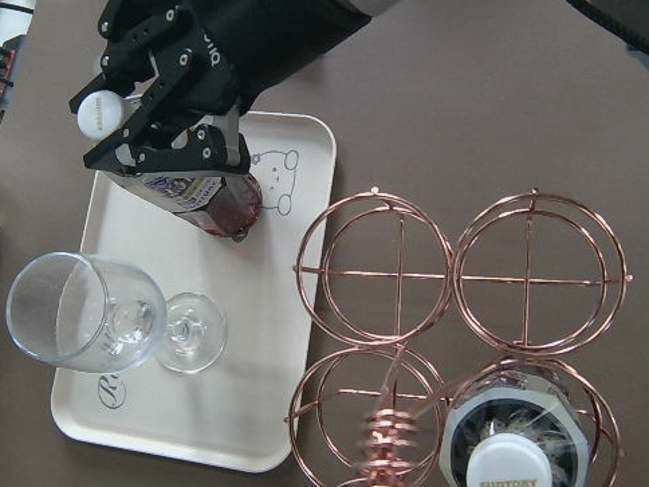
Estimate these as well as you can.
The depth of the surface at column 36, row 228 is 23.1 in.
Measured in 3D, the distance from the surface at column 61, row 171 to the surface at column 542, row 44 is 17.8 in.
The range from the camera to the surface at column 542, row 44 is 21.3 in.
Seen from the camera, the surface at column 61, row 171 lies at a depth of 23.5 in.
